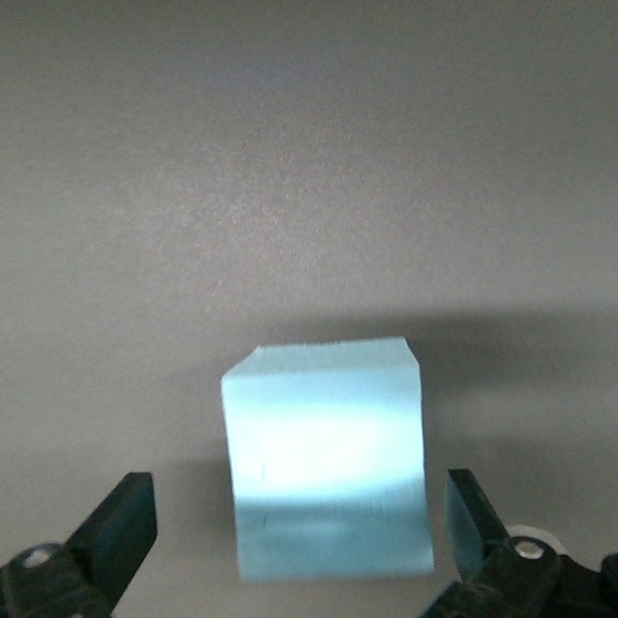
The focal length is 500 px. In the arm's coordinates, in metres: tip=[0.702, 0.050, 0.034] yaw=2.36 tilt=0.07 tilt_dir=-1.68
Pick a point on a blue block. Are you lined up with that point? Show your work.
Blue block: pixel (327, 460)
Going straight down, the gripper lands at: (302, 503)
Offset right in the image ≈ 0.011 m
Offset up in the image ≈ 0.023 m
Image right, in the arm's axes = (cos(yaw), sin(yaw)) = (cos(2.36), sin(2.36)) = (-0.710, 0.704)
Image up, in the arm's axes = (-sin(yaw), cos(yaw)) = (-0.704, -0.710)
Move = offset right × image right + offset up × image up = 0.011 × (-0.710, 0.704) + 0.023 × (-0.704, -0.710) = (-0.024, -0.009) m
Goal = tip + move = (0.702, 0.050) + (-0.024, -0.009) = (0.678, 0.041) m
Distance to move = √((-0.024)² + (-0.009)²) = 0.026 m
Lined up (within 0.02 m)? 0.026 ≥ 0.02, so no
